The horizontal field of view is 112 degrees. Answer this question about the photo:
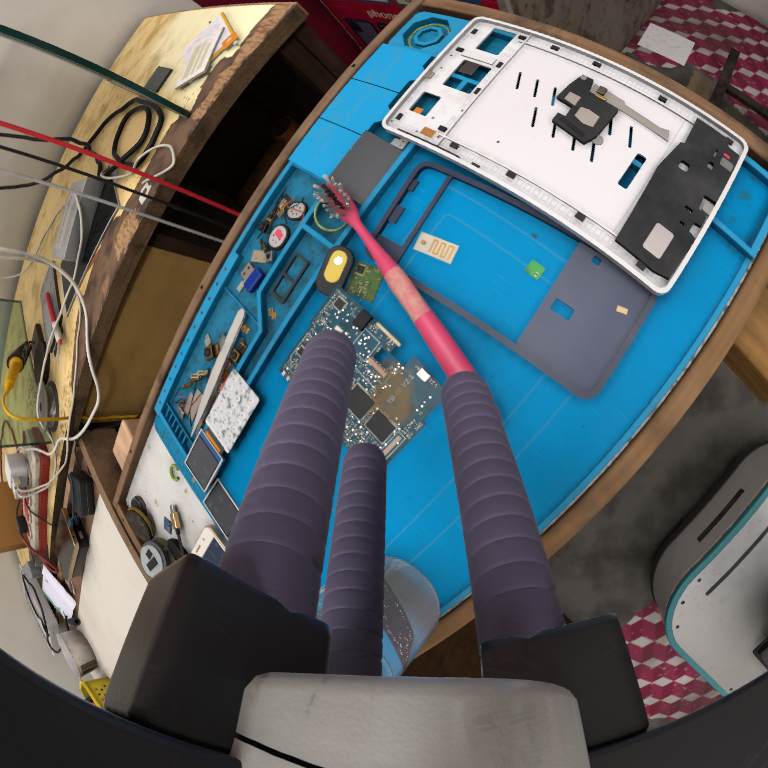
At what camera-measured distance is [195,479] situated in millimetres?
302

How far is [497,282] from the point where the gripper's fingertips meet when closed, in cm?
10.6

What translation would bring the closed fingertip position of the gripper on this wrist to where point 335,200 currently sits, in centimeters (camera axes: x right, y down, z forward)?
(-3.2, -11.9, 8.6)

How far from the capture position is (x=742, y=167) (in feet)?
0.440

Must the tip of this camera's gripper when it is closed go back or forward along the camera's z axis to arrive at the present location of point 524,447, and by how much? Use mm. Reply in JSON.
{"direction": "forward", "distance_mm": 57}

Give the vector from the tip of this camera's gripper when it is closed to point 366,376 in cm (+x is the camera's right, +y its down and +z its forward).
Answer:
(-1.2, -0.9, 9.4)

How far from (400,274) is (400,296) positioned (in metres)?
0.013

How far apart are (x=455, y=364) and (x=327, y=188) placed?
0.461ft

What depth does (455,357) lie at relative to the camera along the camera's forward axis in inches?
8.02

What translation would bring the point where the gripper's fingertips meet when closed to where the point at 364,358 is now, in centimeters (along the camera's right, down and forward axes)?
(-1.3, -1.9, 9.4)

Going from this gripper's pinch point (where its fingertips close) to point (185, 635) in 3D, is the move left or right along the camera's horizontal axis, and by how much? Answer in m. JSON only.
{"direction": "left", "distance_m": 0.023}

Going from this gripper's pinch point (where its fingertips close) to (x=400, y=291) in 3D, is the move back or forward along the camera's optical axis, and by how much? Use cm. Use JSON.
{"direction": "forward", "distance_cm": 7.4}

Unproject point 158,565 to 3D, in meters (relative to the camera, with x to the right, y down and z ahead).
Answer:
(-0.230, 0.185, 0.324)

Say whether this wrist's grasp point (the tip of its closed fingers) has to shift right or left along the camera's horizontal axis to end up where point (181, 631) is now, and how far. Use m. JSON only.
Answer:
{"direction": "left", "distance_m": 0.024}

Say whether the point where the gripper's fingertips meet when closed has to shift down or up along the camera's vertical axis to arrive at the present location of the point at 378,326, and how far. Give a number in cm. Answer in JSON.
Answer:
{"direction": "up", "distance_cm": 3.8}

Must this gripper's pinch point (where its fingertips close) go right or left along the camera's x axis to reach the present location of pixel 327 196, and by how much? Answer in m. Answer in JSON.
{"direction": "left", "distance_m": 0.038}

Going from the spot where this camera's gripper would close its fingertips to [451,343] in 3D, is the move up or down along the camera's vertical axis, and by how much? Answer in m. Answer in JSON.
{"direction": "up", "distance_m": 0.026}

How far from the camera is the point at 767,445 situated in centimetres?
55.5

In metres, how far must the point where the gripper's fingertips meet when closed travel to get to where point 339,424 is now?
0.054
